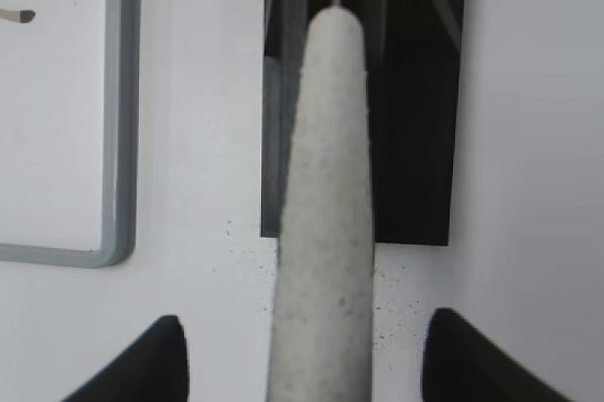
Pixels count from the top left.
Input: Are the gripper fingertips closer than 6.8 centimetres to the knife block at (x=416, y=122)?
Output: nope
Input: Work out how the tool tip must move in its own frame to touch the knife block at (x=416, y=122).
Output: right by 4.5 centimetres, then up by 2.9 centimetres, then forward by 11.3 centimetres
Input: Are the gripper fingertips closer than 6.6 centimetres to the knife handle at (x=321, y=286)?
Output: yep
